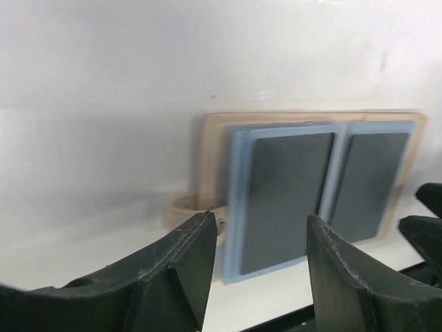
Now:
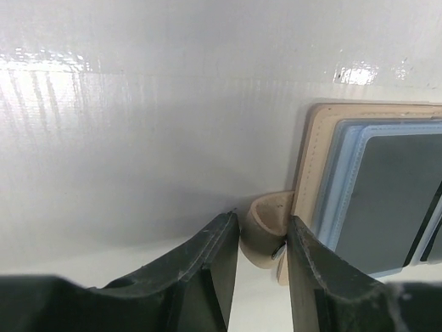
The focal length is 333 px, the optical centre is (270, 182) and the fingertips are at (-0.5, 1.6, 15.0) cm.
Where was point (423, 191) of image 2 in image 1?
[308, 184]
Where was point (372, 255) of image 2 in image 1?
[276, 245]
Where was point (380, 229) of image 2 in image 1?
[279, 221]
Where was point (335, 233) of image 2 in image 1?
[240, 228]
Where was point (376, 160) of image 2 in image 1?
[264, 158]
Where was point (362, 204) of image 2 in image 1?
[260, 199]
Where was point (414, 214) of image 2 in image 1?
[305, 205]
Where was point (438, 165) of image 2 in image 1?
[316, 160]
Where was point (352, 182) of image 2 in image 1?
[247, 180]
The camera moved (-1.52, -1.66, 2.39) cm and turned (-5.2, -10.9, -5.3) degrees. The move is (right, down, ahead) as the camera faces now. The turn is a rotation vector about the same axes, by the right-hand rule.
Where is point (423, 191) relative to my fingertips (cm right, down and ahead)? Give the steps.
In image 1: (308, 184)
Lens distortion: small
With the camera's turn undone = (308, 184) rotated by (5.2, 10.9, 5.3) degrees = (376, 160)
Shift in x = 376 − 423 = -47 px
Pixels from centre = 376 − 270 = 106 px
Depth = (focal length × move right − pixels from centre × move ahead) ÷ shift = (333 × (-1.52) − 106 × 2.39) ÷ (-47) = (-506.16 − 253.34) ÷ (-47) = -759.5 ÷ (-47) = 16.2 cm
Right of the camera = (x − centre x) × depth ÷ focal length = (423 − 270) × 16.2 ÷ 333 = 7.4 cm
Down from the camera = (y − centre y) × depth ÷ focal length = (191 − 182) × 16.2 ÷ 333 = 0.4 cm
From the fingertips = (right, down, depth) − fingertips = (7.4, 0.4, 16.2) − (-0.5, 1.6, 15.0) = (7.9, -1.2, 1.2) cm
Between the fingers? no
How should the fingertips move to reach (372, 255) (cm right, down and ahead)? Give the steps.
In image 1: (276, 245)
Lens distortion: small
With the camera's turn undone = (276, 245) rotated by (5.2, 10.9, 5.3) degrees = (335, 218)
Shift in x = 335 − 372 = -37 px
Pixels from centre = 335 − 270 = 65 px
Depth = (focal length × move right − pixels from centre × move ahead) ÷ shift = (333 × (-1.52) − 65 × 2.39) ÷ (-37) = (-506.16 − 155.35) ÷ (-37) = -661.51 ÷ (-37) = 17.9 cm
Right of the camera = (x − centre x) × depth ÷ focal length = (372 − 270) × 17.9 ÷ 333 = 5.5 cm
Down from the camera = (y − centre y) × depth ÷ focal length = (255 − 182) × 17.9 ÷ 333 = 3.9 cm
From the fingertips = (right, down, depth) − fingertips = (5.5, 3.9, 17.9) − (-0.5, 1.6, 15.0) = (6.0, 2.3, 2.9) cm
Between the fingers? no
